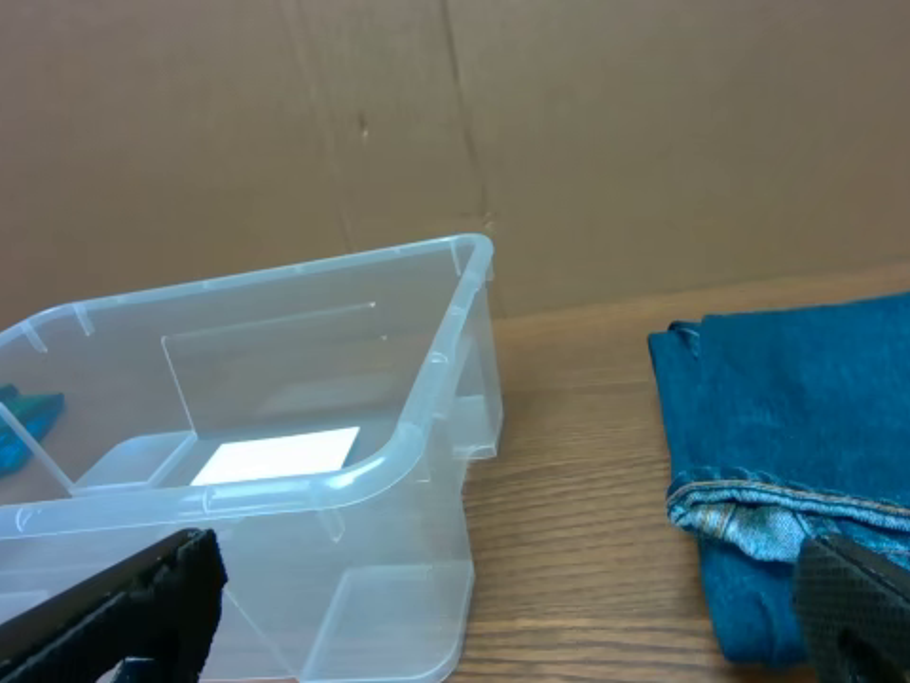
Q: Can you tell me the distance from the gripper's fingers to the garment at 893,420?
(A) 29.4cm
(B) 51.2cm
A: (A)
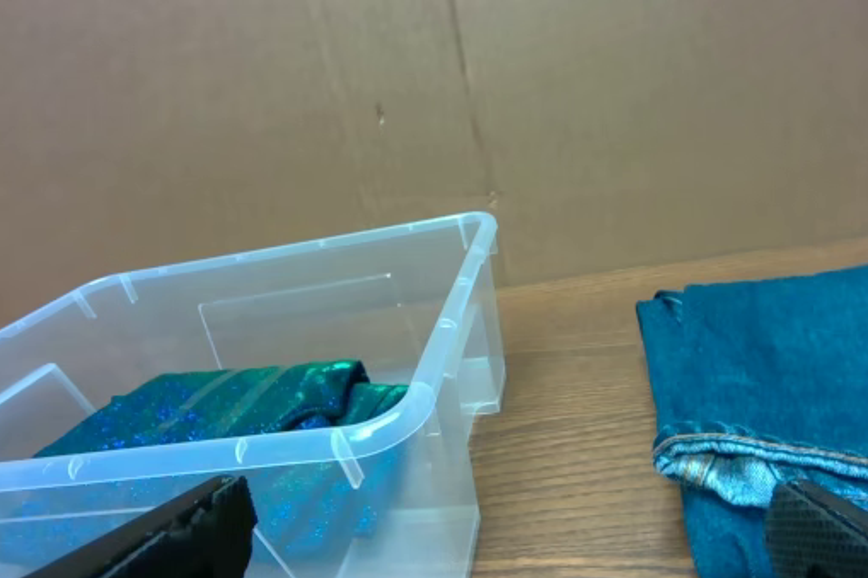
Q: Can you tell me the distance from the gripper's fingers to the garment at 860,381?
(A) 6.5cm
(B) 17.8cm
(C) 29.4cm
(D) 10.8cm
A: (C)
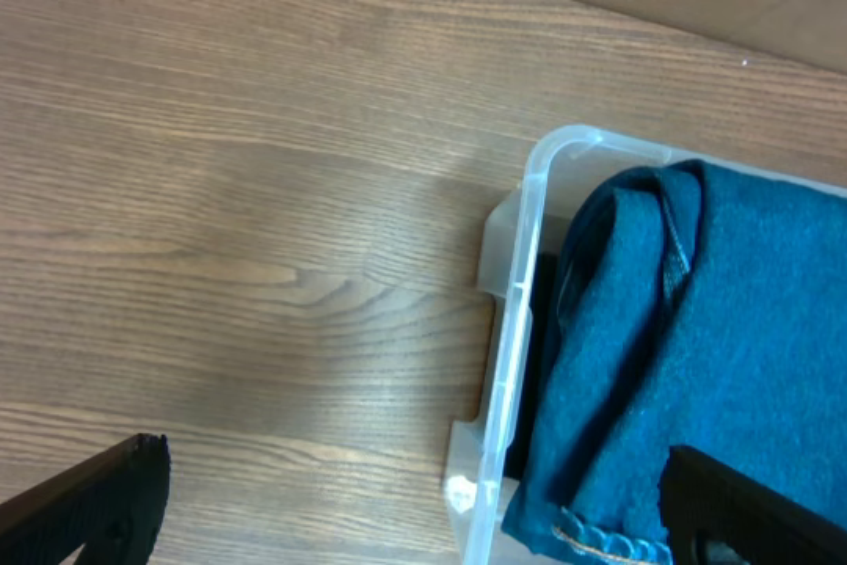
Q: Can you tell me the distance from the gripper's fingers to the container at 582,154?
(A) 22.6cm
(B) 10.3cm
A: (A)
